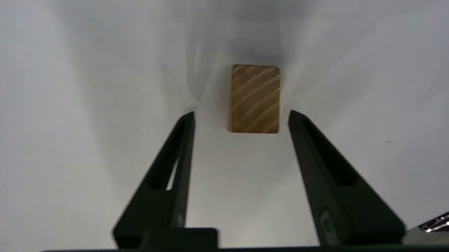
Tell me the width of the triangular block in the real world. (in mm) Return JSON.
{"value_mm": 25}
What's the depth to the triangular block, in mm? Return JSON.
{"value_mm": 114}
